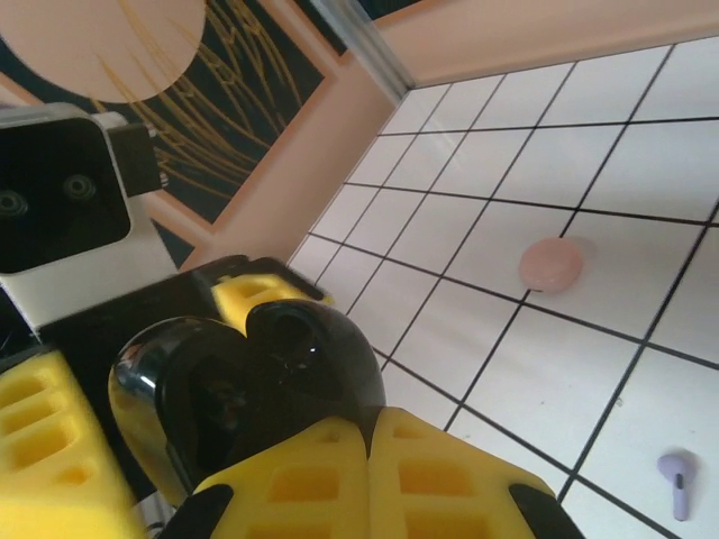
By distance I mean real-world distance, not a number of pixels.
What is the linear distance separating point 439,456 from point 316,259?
1.912ft

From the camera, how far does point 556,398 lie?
316mm

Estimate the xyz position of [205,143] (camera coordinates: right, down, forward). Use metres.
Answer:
(-0.230, -0.196, 0.660)

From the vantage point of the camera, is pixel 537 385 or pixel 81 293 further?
pixel 537 385

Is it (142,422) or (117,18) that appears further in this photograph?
(117,18)

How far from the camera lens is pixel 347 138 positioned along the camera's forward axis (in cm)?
78.3

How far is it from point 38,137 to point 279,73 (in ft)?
2.099

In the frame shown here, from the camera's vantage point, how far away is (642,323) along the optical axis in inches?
12.01

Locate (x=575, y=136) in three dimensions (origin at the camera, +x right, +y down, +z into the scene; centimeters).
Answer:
(21.7, -13.8, 44.2)

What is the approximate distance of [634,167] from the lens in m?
0.377

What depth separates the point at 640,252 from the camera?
1.094ft

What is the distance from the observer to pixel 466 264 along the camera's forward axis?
446mm

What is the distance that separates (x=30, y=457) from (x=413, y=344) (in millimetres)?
365

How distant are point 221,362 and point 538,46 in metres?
0.623

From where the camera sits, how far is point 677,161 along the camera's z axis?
354mm

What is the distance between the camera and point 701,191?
1.077 ft

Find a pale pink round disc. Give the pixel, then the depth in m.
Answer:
(551, 264), 0.363 m

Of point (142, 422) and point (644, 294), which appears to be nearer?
point (142, 422)
